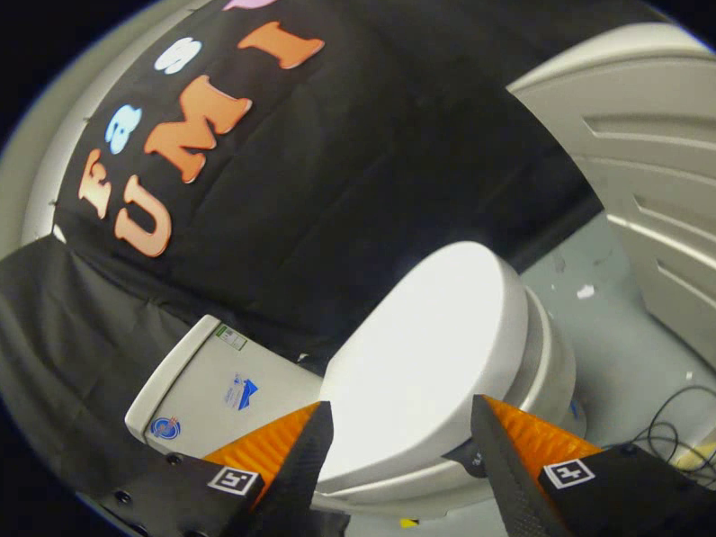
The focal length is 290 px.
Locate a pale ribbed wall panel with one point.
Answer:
(698,206)

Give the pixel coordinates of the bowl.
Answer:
[554, 377]

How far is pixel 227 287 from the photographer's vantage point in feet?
4.014

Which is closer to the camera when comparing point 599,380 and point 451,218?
point 599,380

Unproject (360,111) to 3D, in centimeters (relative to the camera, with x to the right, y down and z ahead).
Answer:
(-1.3, -59.3, 84.7)

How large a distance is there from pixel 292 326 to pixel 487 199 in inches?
40.44

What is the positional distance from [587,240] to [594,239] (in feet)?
0.081

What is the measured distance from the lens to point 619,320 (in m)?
0.476

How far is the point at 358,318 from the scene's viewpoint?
1273mm

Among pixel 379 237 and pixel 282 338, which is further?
pixel 282 338

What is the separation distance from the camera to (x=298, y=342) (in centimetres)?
134.6

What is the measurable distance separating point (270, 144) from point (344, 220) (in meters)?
0.422

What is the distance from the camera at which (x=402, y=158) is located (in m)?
0.916

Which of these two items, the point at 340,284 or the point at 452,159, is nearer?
the point at 452,159

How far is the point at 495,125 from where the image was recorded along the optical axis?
82.1 cm

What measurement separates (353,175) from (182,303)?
1050mm

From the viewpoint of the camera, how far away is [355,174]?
953 mm

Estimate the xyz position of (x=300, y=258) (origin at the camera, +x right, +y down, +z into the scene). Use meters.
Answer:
(-0.222, -0.046, 1.127)

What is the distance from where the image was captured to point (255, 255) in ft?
3.709
